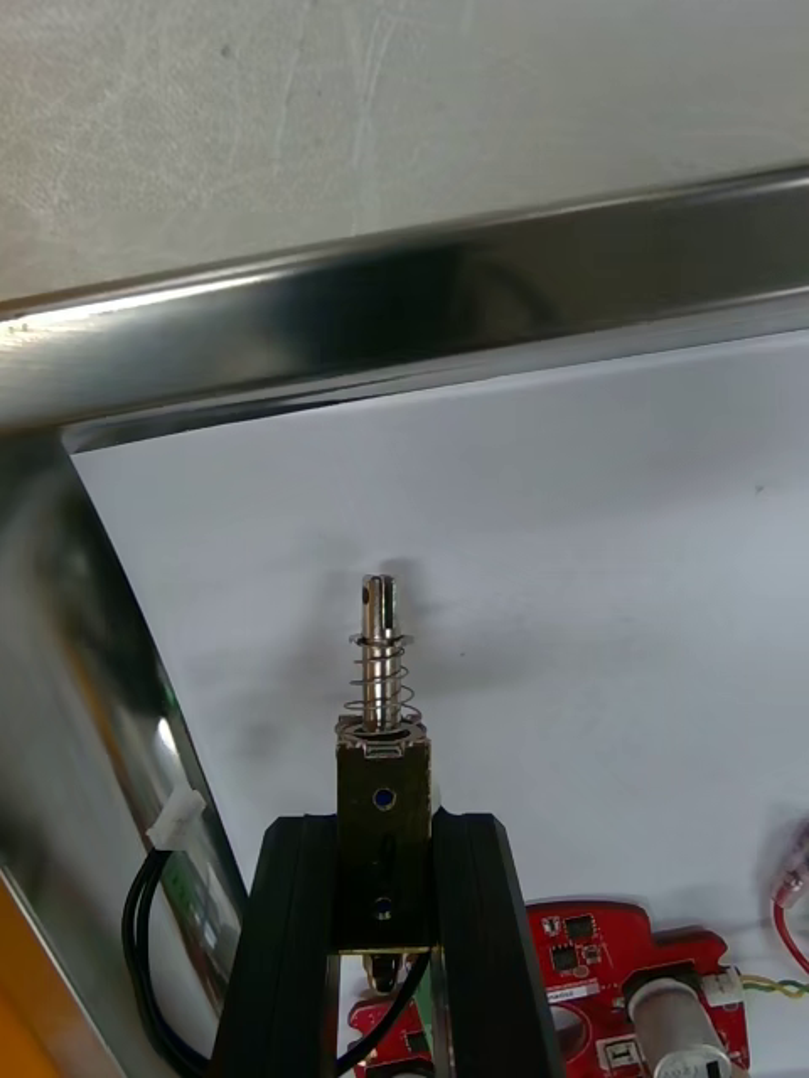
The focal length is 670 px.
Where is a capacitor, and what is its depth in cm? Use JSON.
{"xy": [673, 1031], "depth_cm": 13.6}
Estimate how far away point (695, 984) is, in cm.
14.6
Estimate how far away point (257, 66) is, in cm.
8.0
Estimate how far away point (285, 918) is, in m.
0.083
